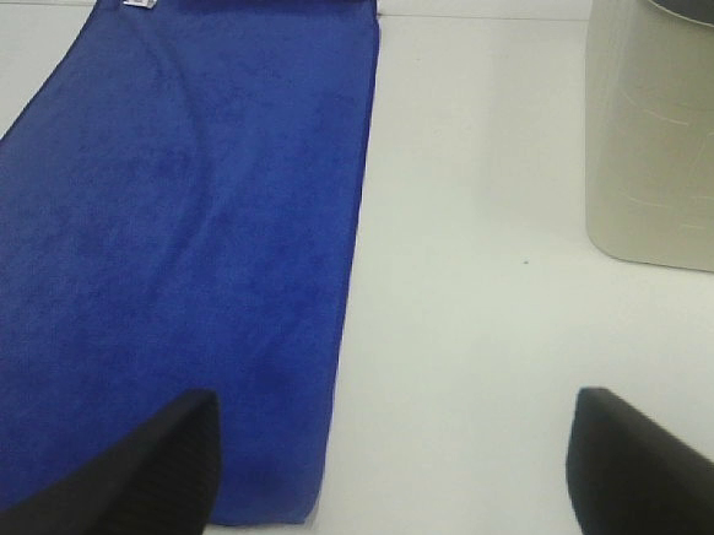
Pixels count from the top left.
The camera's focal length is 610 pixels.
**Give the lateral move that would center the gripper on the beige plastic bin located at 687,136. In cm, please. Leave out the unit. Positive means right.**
17.5

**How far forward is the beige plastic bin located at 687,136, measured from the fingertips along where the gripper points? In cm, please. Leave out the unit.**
25.7

